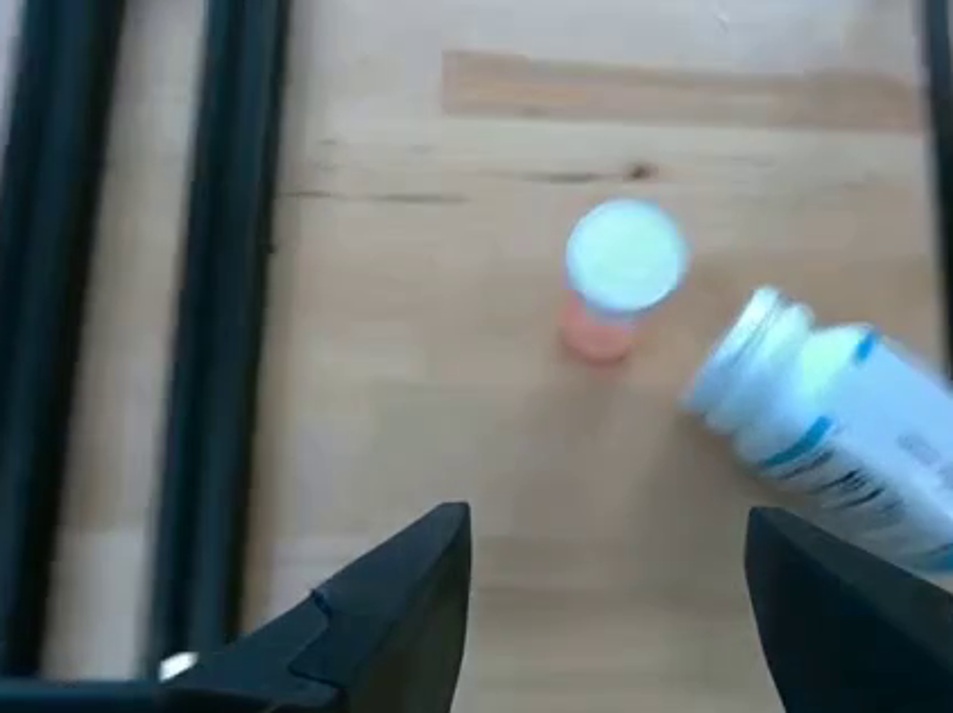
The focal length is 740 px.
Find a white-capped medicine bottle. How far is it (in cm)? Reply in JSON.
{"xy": [904, 467], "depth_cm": 17.2}
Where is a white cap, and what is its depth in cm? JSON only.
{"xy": [628, 245], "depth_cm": 16.9}
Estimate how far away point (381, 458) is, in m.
0.220
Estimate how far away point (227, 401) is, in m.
0.208
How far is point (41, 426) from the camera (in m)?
0.207
